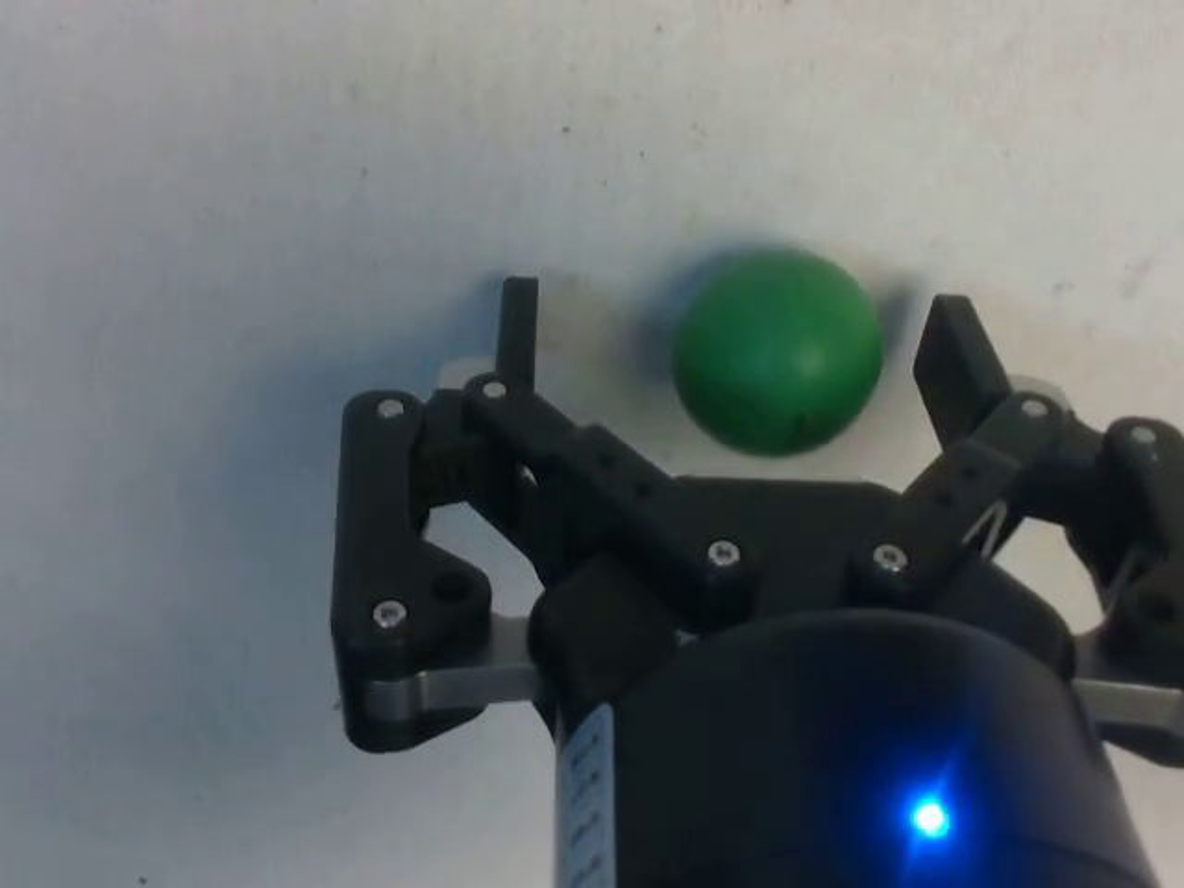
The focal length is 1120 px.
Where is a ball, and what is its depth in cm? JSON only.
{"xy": [777, 352], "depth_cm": 21.7}
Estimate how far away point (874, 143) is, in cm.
22.8
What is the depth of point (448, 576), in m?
0.151
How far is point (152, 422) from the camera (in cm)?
26.5
